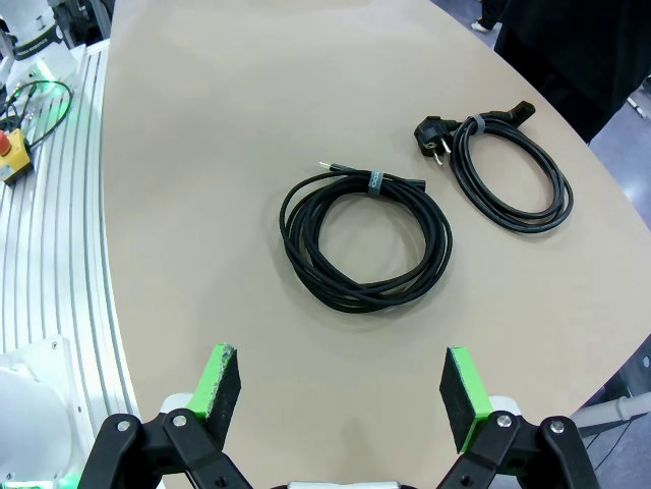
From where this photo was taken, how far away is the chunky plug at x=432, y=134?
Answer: 35.6 cm
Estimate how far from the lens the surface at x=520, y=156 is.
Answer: 38.4 cm
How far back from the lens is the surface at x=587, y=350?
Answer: 27.6 cm
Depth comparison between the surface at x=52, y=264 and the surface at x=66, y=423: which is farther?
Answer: the surface at x=52, y=264
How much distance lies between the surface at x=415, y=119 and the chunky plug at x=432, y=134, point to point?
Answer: 5.5 cm
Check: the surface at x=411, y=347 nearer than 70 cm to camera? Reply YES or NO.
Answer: YES
